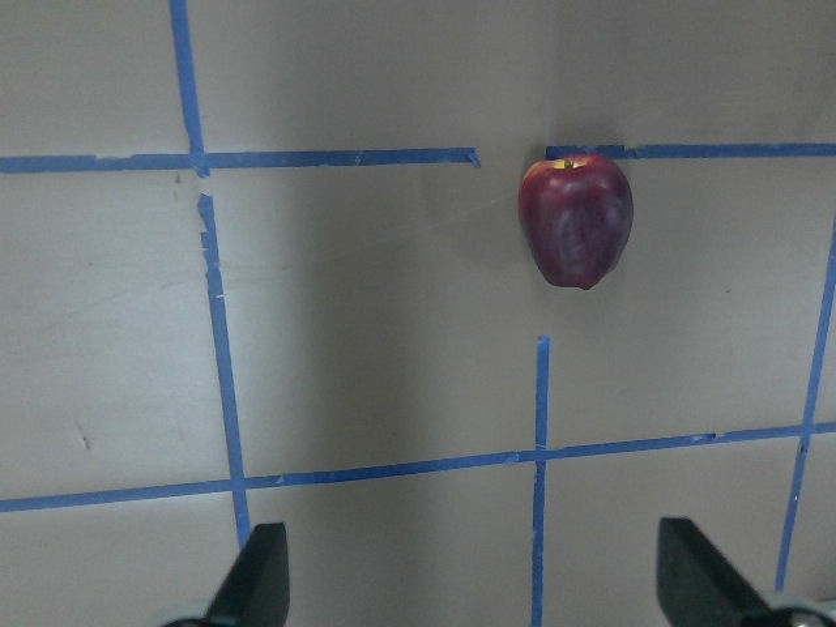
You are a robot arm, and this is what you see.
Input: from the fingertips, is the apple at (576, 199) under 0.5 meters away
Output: Yep
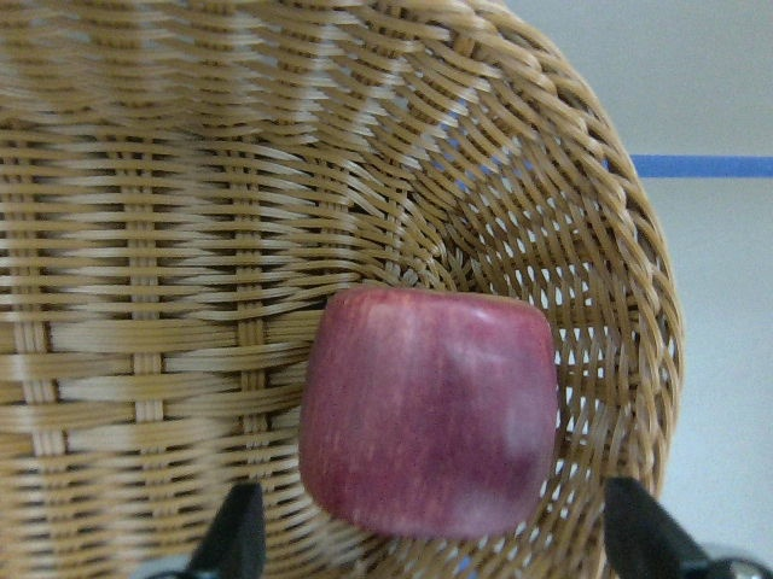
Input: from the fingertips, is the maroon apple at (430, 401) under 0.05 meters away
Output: Yep
